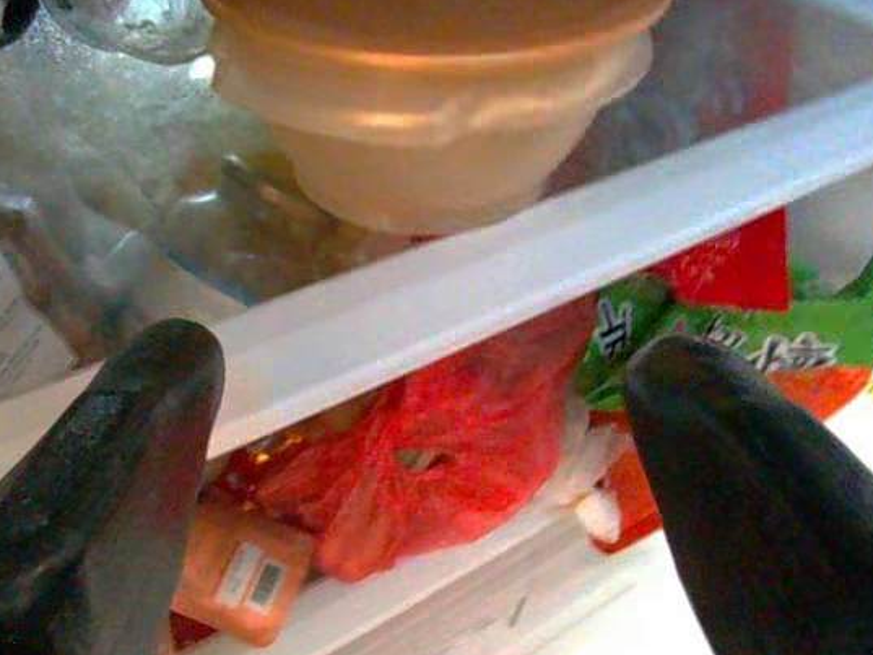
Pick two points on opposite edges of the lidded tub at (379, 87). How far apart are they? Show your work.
Actual size: about 10.6 cm
Edge pixels: (217, 87), (629, 87)
Size in pixels = 629 - 217 = 412 px
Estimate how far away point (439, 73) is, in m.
0.14
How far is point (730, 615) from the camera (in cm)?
7.6
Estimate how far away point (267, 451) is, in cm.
32.6
